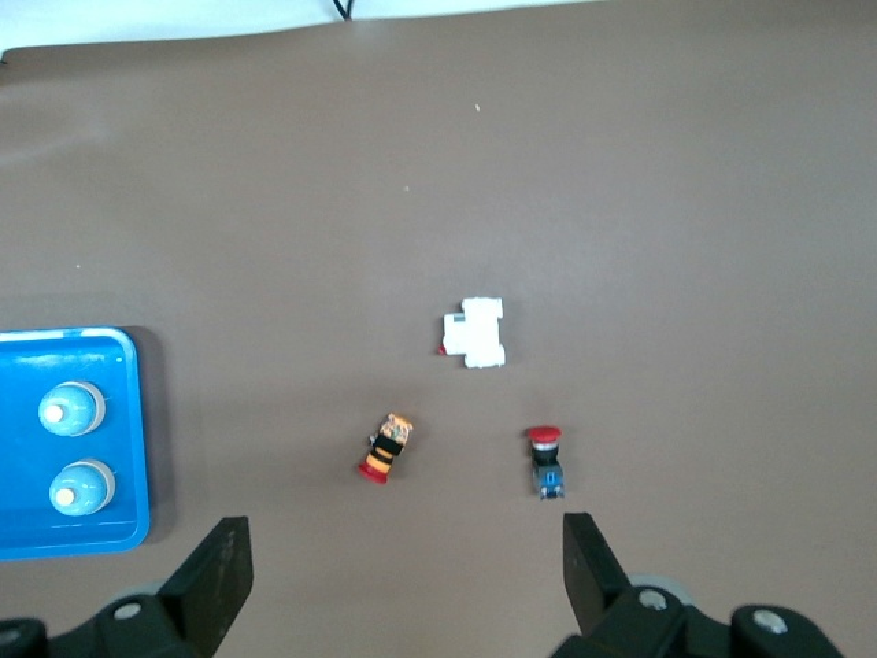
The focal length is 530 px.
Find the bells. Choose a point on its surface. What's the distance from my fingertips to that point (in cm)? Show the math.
Where the fingertips would meet: at (406, 524), depth: about 16.4 cm
Bells: at (71, 407), depth: about 59.5 cm
Forward = object depth - fingertip depth = 59.5 - 16.4 = 43.1 cm
Right of the fingertips: about -40.8 cm
Down from the fingertips: about 2.7 cm
Straight-line distance = sqrt(forward^2 + right^2 + down^2) = sqrt(43.1^2 + (-40.8)^2 + 2.7^2) = 59.4 cm
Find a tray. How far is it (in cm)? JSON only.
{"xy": [132, 439], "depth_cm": 60.2}
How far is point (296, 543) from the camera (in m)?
0.64
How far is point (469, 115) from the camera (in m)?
0.63
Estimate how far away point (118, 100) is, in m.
0.62
